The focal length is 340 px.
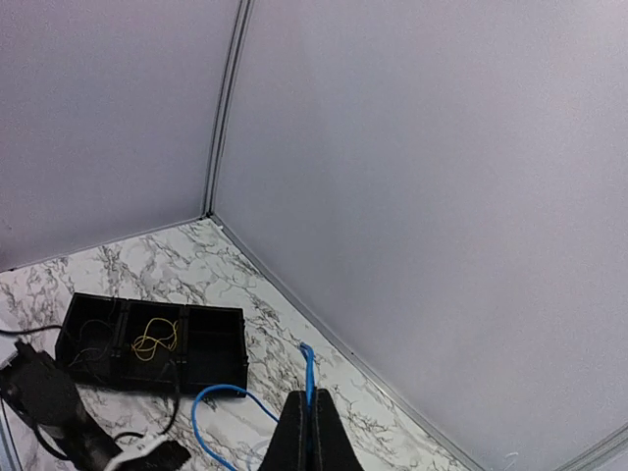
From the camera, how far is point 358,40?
1.887 ft

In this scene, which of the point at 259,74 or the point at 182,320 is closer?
the point at 182,320

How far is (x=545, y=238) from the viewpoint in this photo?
0.42m

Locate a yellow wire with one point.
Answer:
(152, 339)

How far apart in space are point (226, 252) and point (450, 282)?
61.4 centimetres

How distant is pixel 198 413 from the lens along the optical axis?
540 millimetres

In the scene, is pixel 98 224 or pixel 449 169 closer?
pixel 449 169

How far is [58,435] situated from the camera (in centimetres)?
22.1

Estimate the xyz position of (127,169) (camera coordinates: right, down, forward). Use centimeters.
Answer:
(-48.3, -17.2, 81.8)

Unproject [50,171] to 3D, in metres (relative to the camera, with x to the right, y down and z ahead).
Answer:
(-0.625, -0.151, 0.656)

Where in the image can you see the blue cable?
(310, 377)

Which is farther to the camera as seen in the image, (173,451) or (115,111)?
(115,111)

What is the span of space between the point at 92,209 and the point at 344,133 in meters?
0.69

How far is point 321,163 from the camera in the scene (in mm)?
718

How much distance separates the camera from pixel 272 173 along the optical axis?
83.9 centimetres

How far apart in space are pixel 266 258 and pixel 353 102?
0.49 m

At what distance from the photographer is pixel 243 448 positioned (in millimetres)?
508

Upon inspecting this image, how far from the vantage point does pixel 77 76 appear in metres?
0.58

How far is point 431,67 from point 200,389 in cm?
69.0
